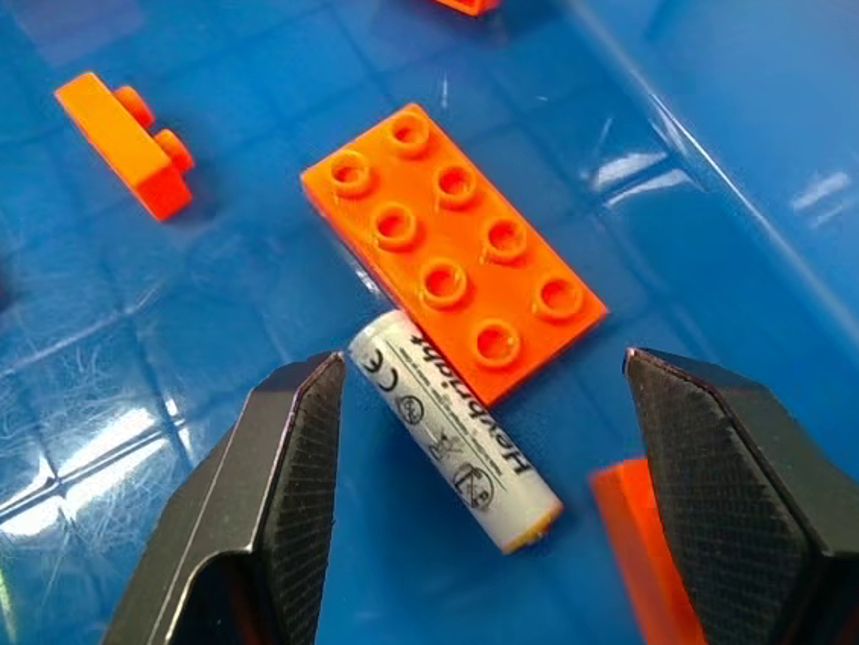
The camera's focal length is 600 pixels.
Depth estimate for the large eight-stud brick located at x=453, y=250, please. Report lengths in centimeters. 11.7 cm
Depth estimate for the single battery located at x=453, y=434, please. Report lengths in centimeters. 10.6 cm
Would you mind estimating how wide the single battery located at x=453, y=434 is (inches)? 0.5 in
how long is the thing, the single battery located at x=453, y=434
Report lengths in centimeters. 4.9 cm
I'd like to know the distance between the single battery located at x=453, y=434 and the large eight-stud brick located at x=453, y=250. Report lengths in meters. 0.036 m
